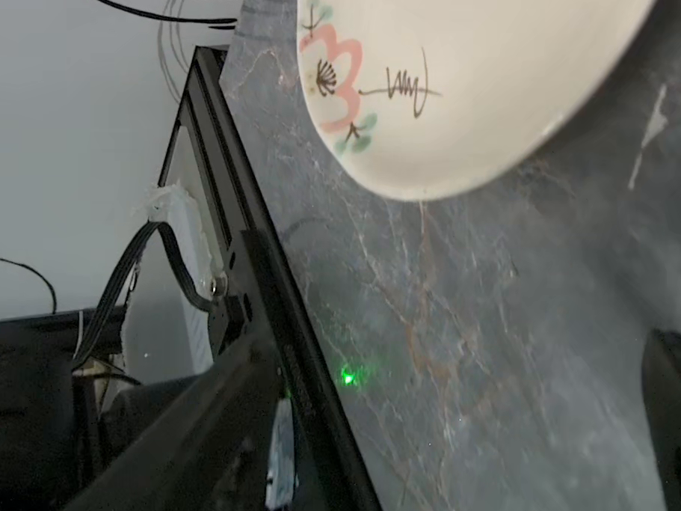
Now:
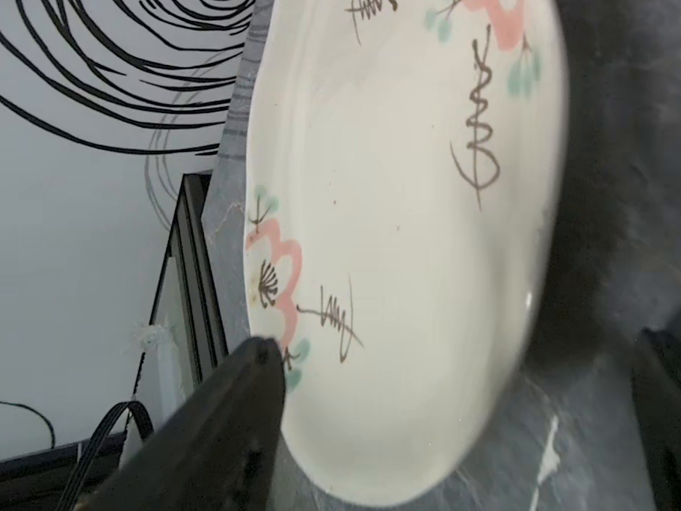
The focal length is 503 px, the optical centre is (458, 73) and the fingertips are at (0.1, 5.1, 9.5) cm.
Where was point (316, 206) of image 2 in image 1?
[378, 1]
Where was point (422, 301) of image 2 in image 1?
[516, 29]
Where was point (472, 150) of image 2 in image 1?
out of view
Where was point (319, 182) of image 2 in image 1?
out of view
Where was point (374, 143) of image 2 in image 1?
out of view
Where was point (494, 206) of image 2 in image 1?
out of view
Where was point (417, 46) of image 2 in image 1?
out of view
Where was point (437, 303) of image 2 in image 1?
[535, 23]
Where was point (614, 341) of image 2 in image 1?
out of view
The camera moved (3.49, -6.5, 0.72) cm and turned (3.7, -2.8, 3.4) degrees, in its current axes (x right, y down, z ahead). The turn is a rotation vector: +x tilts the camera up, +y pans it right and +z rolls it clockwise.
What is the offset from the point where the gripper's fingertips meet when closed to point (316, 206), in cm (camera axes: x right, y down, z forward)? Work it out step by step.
In image 1: (378, 1)
Lens distortion: small, but non-square pixels can throw off triangulation
Depth by eye ~ 21.1 cm
Right of the camera ~ -6.0 cm
Down from the camera ~ 5.2 cm
Offset = (right, down, depth) - fingertips = (-6.0, 5.2, 21.1) - (0.1, 5.1, 9.5) = (-6.1, 0.1, 11.6) cm
Would closing now pinch that exact spot? no
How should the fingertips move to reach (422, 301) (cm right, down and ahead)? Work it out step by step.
In image 1: (516, 29)
Lens distortion: small
With the camera's turn undone = (516, 29) rotated by (-3.7, 2.8, -3.4) degrees = (539, 57)
Shift in y = 57 - 301 = -244 px
Pixels from centre = 57 - 73 = -16 px
Depth = (focal length * move down - pixels from centre * move ahead) / shift = (503 * (-6.5) - (-16) * 0.72) / (-244) = (-3269.5 - (-11.52)) / (-244) = -3257.98 / (-244) = 13.4 cm
Right of the camera ~ -1.0 cm
Down from the camera ~ 5.7 cm
Offset = (right, down, depth) - fingertips = (-1.0, 5.7, 13.4) - (0.1, 5.1, 9.5) = (-1.1, 0.6, 3.9) cm
Would closing now pinch that exact spot? no
